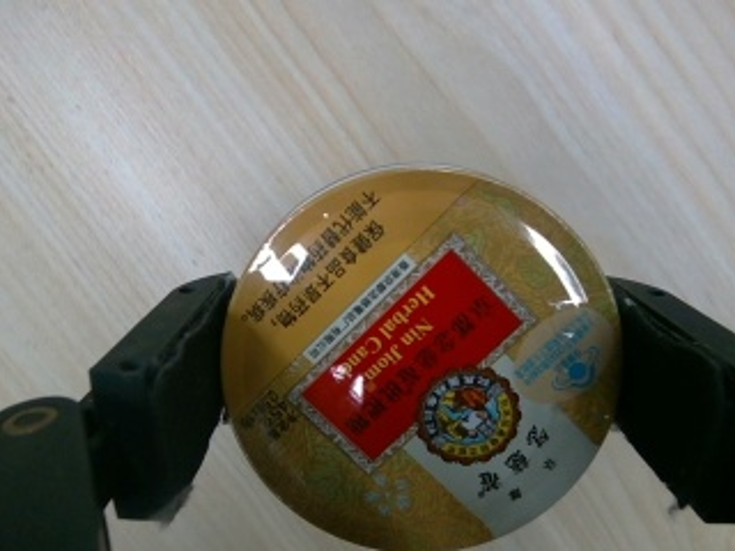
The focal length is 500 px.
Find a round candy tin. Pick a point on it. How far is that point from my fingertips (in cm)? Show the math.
Where the fingertips would meet: at (410, 304), depth ≈ 11.2 cm
Round candy tin: at (421, 338), depth ≈ 7.7 cm
Ahead = object depth - fingertip depth = 7.7 - 11.2 = -3.5 cm
Right of the fingertips ≈ -0.1 cm
Down from the fingertips ≈ 0.3 cm
Distance = sqrt(ahead^2 + right^2 + down^2) = sqrt((-3.5)^2 + (-0.1)^2 + 0.3^2) = 3.5 cm
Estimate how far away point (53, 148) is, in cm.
13.4
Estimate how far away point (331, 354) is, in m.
0.078
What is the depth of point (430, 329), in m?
0.077
